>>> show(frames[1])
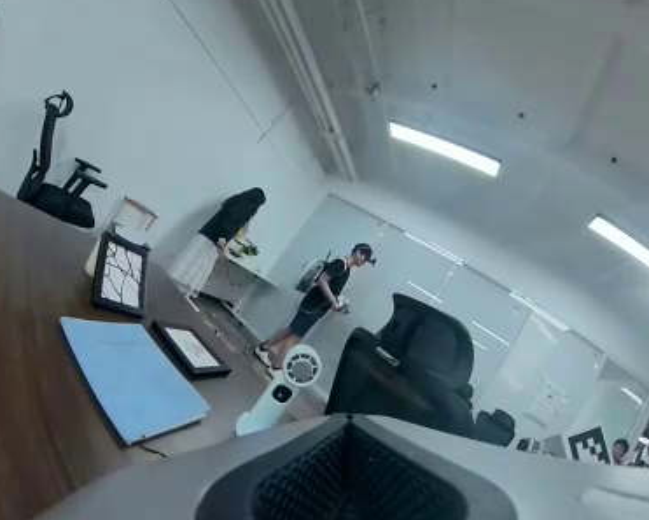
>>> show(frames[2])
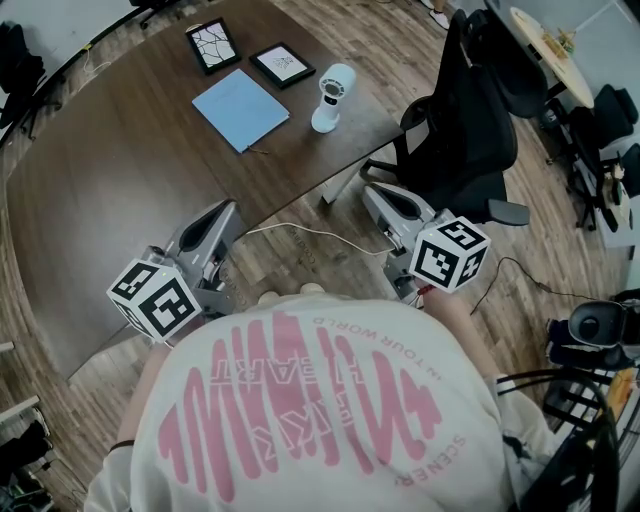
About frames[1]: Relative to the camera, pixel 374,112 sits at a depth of 3.28 m.
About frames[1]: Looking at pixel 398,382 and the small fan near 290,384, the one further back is pixel 398,382.
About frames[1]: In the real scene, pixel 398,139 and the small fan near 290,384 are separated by 3.91 m, point to point.
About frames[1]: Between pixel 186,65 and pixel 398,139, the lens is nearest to pixel 186,65.
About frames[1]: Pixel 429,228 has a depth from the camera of 3.38 m.
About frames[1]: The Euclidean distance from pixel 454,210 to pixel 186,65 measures 3.47 m.
